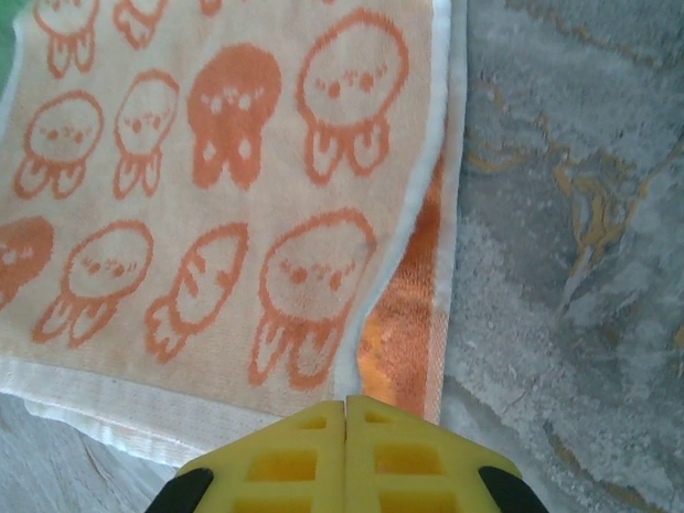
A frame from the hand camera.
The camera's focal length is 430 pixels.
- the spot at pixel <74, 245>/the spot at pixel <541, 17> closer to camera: the spot at pixel <541, 17>
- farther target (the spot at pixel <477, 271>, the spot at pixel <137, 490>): the spot at pixel <137, 490>
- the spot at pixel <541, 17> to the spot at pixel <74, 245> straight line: 22.9 centimetres
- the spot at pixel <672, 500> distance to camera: 12.0 centimetres
